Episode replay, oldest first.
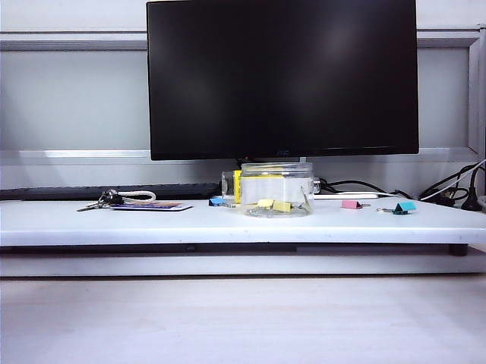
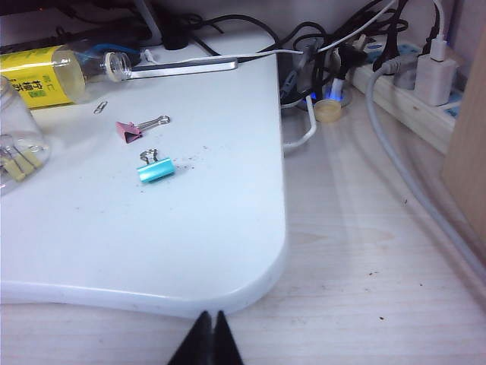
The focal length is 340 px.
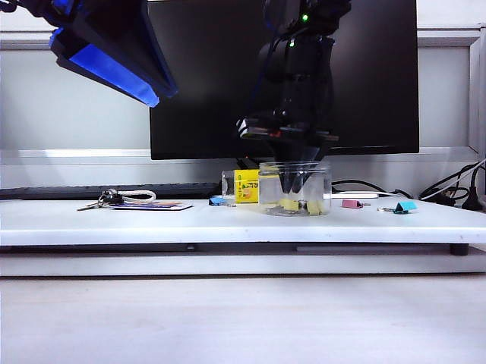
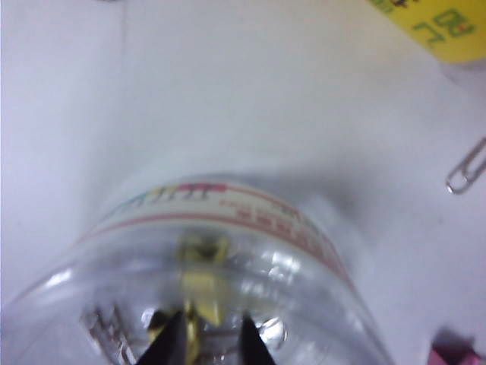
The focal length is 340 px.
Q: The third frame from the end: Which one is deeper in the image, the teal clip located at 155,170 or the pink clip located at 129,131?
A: pink clip
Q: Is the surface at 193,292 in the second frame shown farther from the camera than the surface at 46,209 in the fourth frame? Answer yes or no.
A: Yes
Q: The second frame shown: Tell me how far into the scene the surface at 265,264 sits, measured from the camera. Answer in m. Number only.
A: 0.195
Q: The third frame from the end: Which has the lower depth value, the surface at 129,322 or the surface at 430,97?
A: surface at 129,322
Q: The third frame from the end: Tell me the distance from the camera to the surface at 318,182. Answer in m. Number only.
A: 0.332
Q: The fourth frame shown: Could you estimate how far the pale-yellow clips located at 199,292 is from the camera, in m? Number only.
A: 0.121
